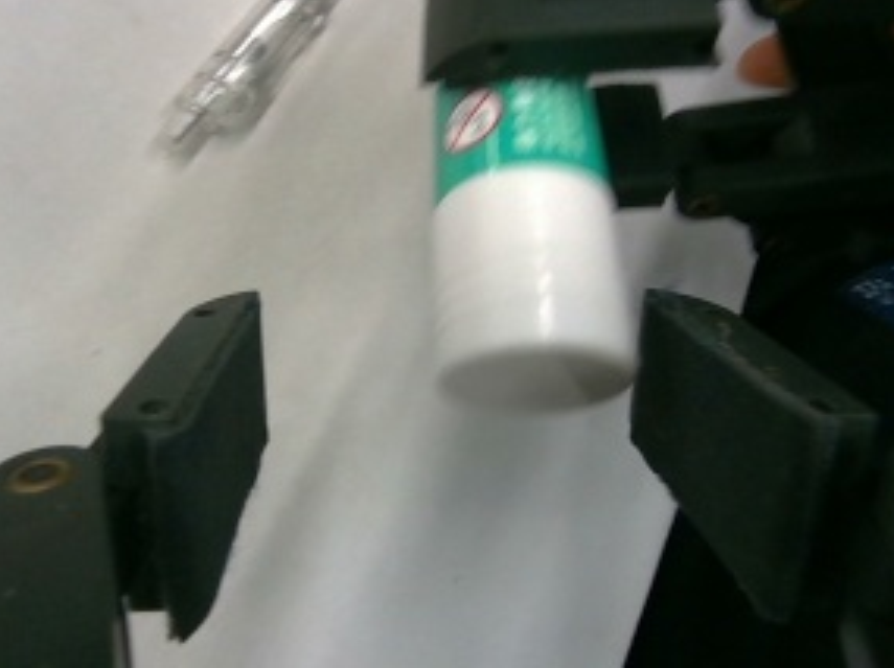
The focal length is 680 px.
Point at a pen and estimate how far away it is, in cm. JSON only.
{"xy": [221, 101], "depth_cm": 18.4}
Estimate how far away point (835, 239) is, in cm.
13.2
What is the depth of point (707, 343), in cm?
8.3
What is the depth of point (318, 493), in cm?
15.9
